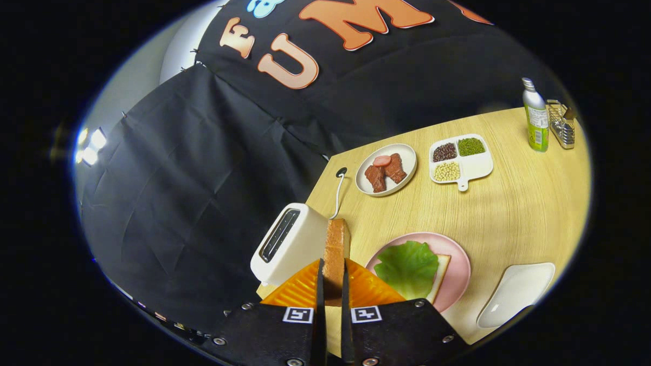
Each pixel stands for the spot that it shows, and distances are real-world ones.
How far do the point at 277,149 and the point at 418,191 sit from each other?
2.919ft

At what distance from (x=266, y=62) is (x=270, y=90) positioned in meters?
0.214

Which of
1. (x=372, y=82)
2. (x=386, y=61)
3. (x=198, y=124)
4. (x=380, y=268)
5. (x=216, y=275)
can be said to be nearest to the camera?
(x=380, y=268)

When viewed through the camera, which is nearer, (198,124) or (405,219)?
(405,219)

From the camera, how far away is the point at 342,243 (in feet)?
0.439

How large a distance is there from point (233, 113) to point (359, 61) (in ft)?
2.806

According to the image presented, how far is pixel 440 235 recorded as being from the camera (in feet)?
0.809

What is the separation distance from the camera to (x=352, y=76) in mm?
577

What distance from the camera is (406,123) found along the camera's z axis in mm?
660

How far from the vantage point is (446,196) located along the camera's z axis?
1.050 ft

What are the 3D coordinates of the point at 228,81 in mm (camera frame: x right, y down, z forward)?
(-668, -795, 882)

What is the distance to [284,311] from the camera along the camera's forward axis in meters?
0.059

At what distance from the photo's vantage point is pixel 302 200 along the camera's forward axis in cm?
114.8

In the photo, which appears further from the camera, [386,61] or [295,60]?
[295,60]

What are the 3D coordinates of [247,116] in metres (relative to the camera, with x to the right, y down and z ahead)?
(-0.501, -0.491, 0.986)

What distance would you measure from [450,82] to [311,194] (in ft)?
2.493

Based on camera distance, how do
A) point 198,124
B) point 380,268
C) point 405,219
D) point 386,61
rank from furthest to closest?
point 198,124 > point 386,61 > point 405,219 > point 380,268

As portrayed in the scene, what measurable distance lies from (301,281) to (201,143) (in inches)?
44.16

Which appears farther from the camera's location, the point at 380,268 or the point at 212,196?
the point at 212,196

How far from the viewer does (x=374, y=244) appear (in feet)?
1.228

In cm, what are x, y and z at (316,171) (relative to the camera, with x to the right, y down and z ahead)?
(-5.7, -8.4, 116.4)

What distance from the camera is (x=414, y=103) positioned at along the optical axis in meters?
0.548

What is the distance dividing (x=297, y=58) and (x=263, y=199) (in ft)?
2.919
